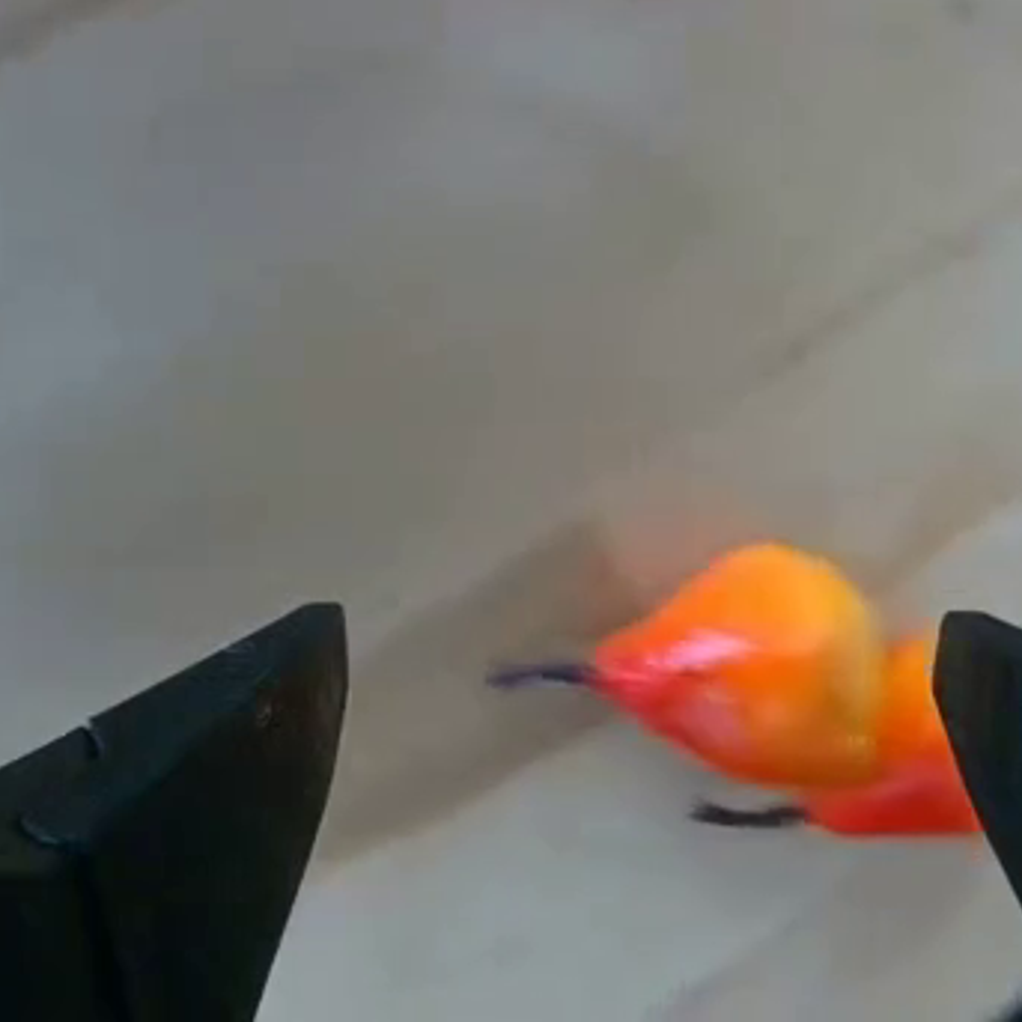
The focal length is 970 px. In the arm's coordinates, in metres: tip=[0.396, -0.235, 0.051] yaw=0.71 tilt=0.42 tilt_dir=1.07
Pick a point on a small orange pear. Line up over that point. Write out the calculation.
Small orange pear: at (764, 665)
Going straight down, the gripper lands at: (540, 589)
Gap right in the image ≈ 0.020 m
Gap up in the image ≈ -0.006 m
Image right, in the arm's axes = (cos(yaw), sin(yaw)) = (cos(0.71), sin(0.71)) = (0.758, 0.652)
Image up, in the arm's axes = (-sin(yaw), cos(yaw)) = (-0.652, 0.758)
Move = gap right × image right + gap up × image up = 0.020 × (0.758, 0.652) + (-0.006) × (-0.652, 0.758) = (0.019, 0.008) m
Goal = tip + move = (0.396, -0.235) + (0.019, 0.008) = (0.415, -0.227) m
Length of the move = √(0.019² + 0.008²) = 0.021 m
Lined up to begin with (within 0.02 m)? 0.021 ≥ 0.02, so no
